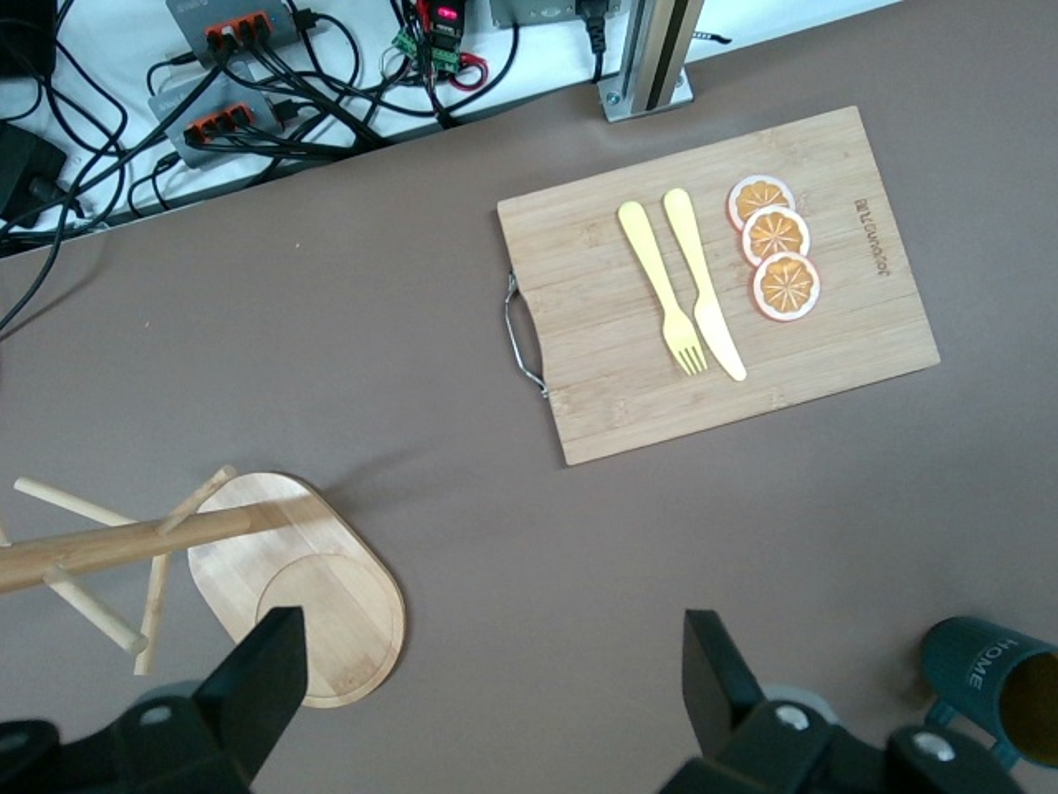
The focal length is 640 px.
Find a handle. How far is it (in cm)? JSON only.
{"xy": [633, 215], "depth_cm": 55.0}
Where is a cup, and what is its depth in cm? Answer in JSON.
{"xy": [994, 674], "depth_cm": 45.3}
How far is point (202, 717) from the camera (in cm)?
10.5
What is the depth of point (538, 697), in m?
0.54
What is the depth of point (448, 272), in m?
0.57
